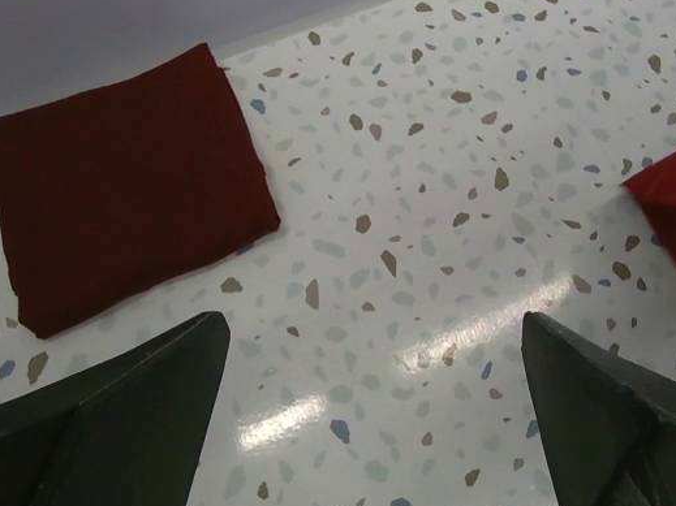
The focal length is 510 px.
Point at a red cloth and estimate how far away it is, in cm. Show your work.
Pixel: (126, 185)
Edge pixels: (1, 233), (252, 146)
Size in the image = sqrt((252 - 1)^2 + (233 - 146)^2) = 266 px
True size: about 23.4 cm
Depth = focal length * true size / size in the image = 510 * 23.4 / 266 = 44.9 cm
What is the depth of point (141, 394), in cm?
9.7
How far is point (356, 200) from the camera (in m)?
0.485
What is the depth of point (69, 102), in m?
0.497
